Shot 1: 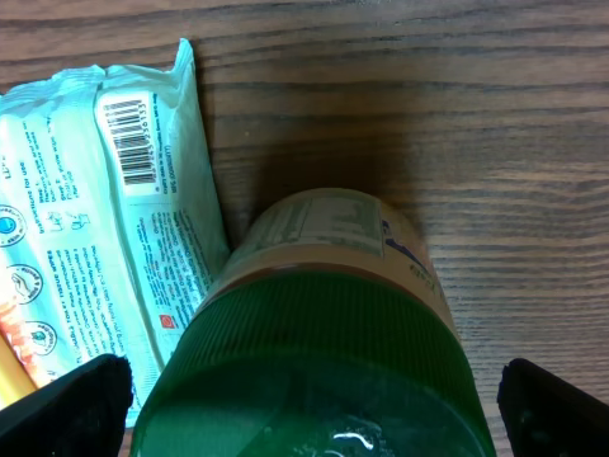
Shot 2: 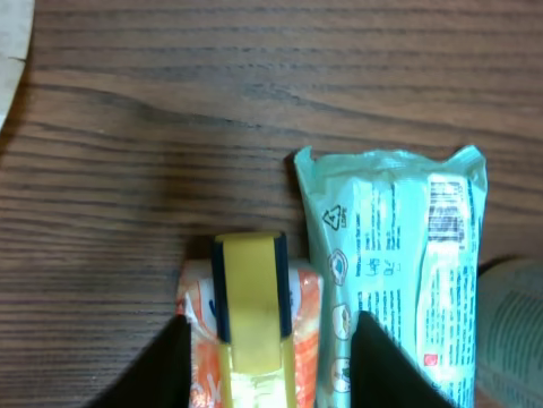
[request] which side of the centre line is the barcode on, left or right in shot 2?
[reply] right
